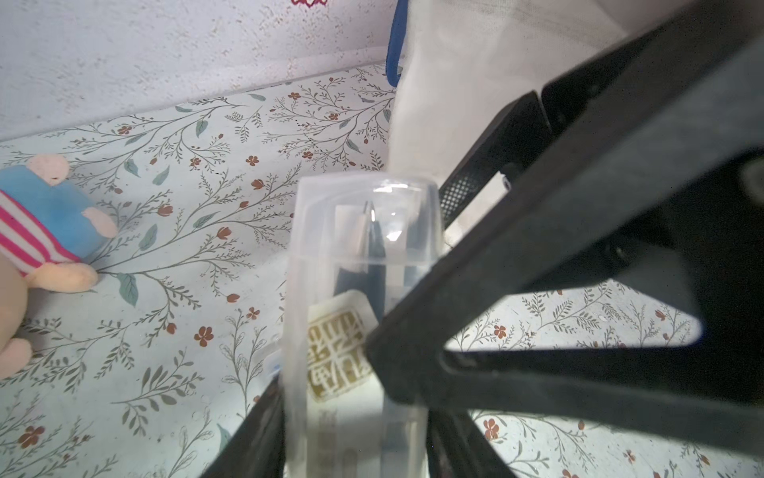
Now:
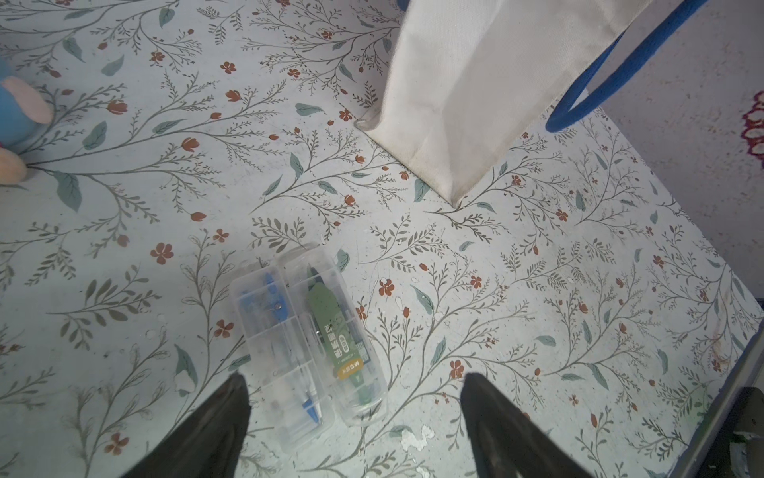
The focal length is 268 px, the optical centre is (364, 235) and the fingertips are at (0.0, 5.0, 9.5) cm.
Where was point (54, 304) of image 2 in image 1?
[117, 393]
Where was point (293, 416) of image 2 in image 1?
out of view
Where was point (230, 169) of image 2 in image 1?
[258, 250]
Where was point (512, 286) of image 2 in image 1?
[539, 331]
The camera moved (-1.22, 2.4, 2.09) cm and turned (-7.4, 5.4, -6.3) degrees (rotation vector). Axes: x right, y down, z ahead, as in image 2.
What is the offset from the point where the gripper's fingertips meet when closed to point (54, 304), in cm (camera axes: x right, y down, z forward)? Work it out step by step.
In image 1: (117, 393)
Lens distortion: small, but non-square pixels can throw off triangulation
Depth ~ 19.1 cm
Right of the camera ~ -22.1 cm
Down from the camera ~ 4.6 cm
Offset = (right, down, depth) - fingertips = (-22.1, 4.6, 19.1) - (0.0, 5.0, 9.5) = (-22.1, -0.4, 9.6) cm
Between the fingers? no
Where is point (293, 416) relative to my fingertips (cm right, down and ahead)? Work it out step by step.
In image 1: out of view, so can't triangulate
Depth ~ 19.0 cm
Right of the camera ~ -5.0 cm
Down from the camera ~ 12.0 cm
Offset = (right, down, depth) - fingertips = (-5.0, 12.0, 19.0) - (0.0, 5.0, 9.5) = (-5.0, 7.0, 9.5) cm
Between the fingers? no
